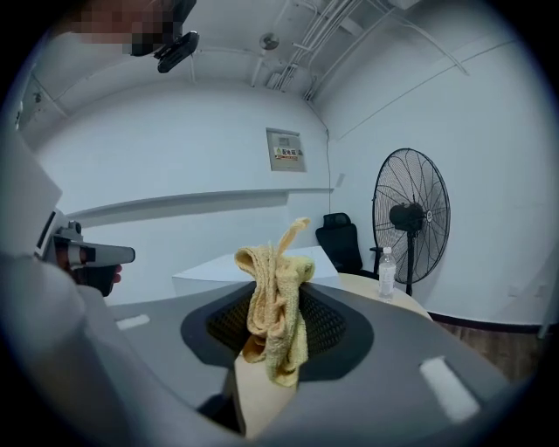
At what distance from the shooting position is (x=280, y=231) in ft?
4.730

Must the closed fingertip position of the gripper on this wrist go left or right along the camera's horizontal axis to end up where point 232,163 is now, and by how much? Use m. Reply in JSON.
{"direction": "left", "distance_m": 0.443}

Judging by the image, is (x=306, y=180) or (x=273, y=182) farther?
(x=306, y=180)

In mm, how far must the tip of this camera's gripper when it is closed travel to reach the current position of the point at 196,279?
292

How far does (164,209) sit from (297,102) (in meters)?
2.203

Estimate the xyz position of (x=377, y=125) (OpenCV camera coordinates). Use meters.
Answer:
(1.016, -0.970, 1.013)

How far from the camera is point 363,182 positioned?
1309 millimetres

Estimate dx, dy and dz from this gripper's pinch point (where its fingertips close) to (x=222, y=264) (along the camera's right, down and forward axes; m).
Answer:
(-0.188, 0.105, 0.305)

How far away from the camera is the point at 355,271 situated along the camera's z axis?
1336 mm

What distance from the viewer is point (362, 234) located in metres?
1.402

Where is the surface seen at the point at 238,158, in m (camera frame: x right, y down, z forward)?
(-0.402, -0.587, 1.196)

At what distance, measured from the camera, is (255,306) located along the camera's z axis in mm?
79

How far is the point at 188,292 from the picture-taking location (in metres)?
0.292

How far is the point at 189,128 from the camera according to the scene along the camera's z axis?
3.325 ft

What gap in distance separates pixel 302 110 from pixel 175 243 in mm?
2297

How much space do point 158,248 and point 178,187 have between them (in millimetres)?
610

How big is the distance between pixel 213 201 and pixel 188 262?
63.7 centimetres

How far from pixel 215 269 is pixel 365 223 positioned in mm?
1533

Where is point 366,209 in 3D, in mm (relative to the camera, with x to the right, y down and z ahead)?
(968, -94, 1325)

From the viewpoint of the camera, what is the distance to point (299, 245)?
142.5cm

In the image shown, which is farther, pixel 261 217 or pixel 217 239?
pixel 261 217

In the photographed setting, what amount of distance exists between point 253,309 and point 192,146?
1454 mm

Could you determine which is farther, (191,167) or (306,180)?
(306,180)

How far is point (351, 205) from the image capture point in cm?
149.6

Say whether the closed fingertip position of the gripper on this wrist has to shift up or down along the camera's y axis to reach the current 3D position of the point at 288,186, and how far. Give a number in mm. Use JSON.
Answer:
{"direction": "up", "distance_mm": 393}
